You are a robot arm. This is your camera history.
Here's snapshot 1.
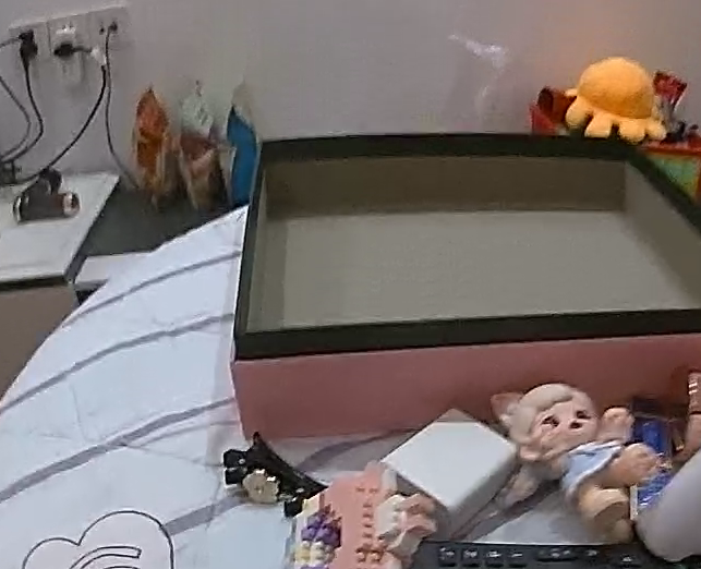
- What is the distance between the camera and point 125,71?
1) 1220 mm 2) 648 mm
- 1
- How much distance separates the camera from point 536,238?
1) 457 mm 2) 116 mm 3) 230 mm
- 1
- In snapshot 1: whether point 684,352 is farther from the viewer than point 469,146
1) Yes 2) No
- 2
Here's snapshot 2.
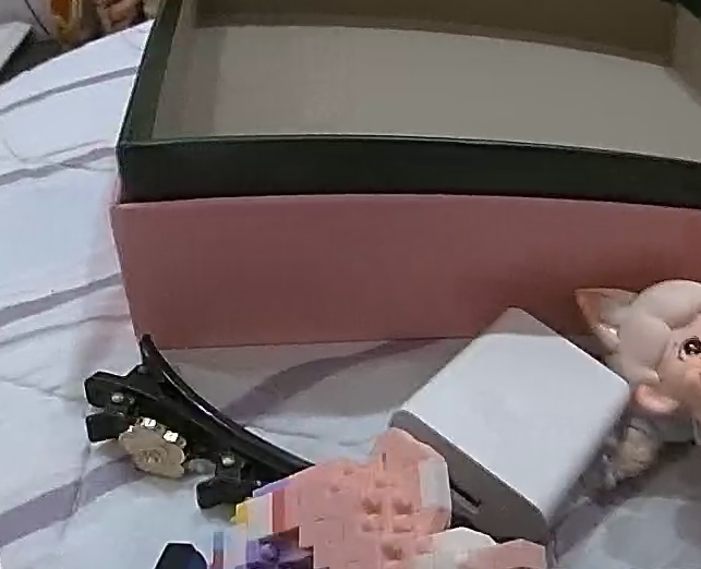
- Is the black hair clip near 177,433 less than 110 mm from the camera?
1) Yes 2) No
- 2
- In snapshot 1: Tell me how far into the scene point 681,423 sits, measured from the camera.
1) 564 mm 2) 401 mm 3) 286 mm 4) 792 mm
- 3
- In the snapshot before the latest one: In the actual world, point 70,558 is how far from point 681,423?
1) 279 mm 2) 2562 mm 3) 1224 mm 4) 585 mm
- 1
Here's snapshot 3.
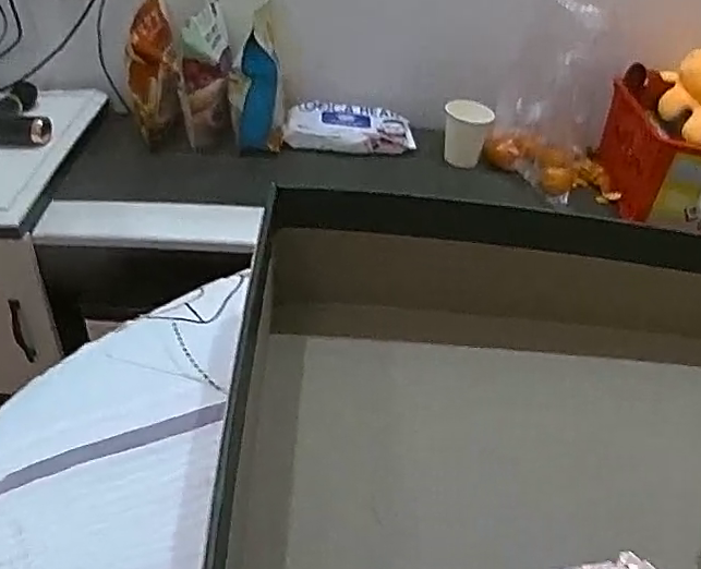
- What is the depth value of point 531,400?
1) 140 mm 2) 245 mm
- 2
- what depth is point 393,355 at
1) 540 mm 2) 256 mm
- 2
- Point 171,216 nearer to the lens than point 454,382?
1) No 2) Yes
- 1
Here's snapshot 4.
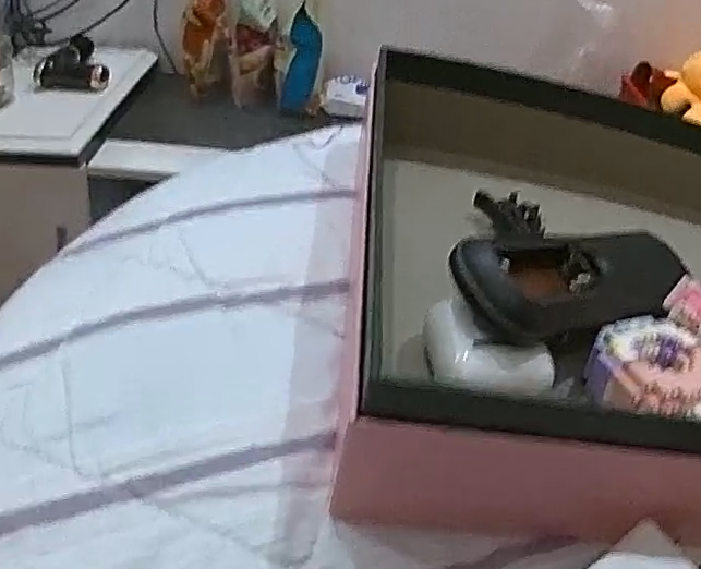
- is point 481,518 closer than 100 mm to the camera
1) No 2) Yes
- 1
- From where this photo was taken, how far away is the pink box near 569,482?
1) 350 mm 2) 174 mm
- 2
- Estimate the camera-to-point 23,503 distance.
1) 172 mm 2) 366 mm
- 1
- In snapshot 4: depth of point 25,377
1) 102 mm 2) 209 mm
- 2
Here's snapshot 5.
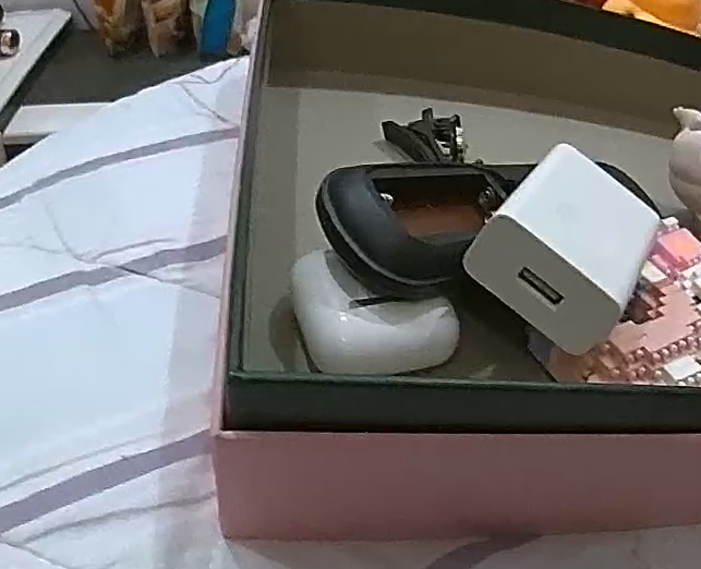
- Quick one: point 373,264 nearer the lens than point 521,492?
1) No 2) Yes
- 1
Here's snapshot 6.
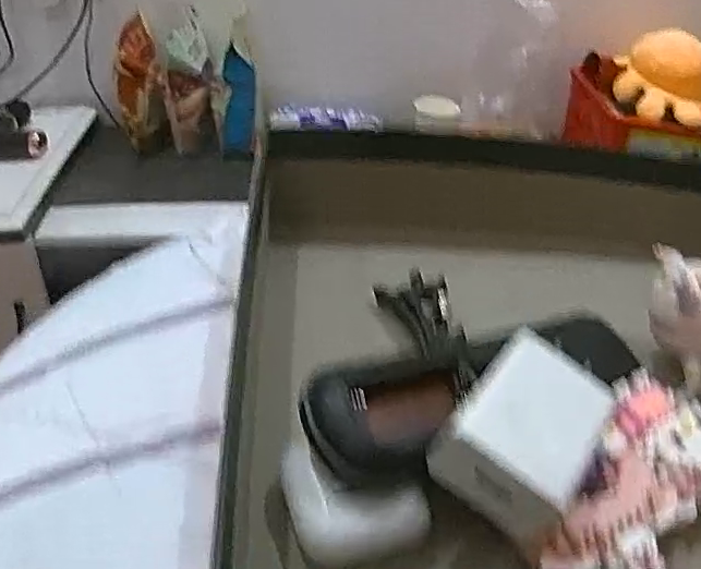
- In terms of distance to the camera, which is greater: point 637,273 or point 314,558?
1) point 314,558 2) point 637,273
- 2
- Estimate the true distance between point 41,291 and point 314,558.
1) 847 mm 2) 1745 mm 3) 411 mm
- 1
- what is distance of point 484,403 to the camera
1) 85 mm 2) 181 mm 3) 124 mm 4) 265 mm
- 2
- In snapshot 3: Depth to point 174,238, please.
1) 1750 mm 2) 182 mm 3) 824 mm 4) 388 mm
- 3
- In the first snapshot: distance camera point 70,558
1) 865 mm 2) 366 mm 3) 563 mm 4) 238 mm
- 4
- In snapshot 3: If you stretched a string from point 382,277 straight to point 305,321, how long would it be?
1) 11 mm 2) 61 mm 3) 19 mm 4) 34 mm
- 4
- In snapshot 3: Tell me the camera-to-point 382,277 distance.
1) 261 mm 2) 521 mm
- 1
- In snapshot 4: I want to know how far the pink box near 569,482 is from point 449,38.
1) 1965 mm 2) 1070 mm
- 2
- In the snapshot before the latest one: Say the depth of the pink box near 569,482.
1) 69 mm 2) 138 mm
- 2
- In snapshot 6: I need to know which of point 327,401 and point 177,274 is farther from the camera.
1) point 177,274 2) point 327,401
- 1
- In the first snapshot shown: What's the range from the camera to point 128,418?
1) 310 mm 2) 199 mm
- 1
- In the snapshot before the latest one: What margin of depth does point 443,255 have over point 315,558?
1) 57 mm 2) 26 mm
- 2
